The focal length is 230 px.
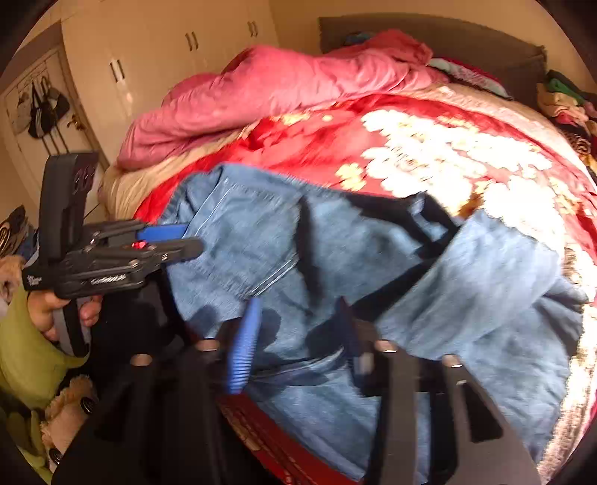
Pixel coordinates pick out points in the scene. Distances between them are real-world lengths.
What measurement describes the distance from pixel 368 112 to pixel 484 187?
272 mm

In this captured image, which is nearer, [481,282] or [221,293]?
[481,282]

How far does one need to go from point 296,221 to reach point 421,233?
4.11 inches

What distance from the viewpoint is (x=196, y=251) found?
0.628 ft

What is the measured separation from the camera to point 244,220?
216 millimetres

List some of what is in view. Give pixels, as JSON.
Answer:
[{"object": "wardrobe", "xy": [156, 60]}]

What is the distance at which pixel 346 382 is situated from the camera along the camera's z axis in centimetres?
12.3

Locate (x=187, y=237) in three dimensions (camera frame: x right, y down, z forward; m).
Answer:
(-0.107, -0.008, 0.207)

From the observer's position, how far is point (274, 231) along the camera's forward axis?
205 mm

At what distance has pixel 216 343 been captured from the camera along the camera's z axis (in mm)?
79

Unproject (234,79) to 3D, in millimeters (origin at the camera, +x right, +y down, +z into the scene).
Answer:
(-140, -374, 403)

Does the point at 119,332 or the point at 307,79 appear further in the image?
the point at 307,79

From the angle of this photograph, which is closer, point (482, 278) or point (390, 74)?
point (482, 278)

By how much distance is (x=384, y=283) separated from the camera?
14.0 centimetres

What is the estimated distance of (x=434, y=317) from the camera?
0.115 m

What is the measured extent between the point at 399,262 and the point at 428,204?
5.7cm

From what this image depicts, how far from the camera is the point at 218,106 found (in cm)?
42.9

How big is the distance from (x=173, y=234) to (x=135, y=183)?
1.247 ft
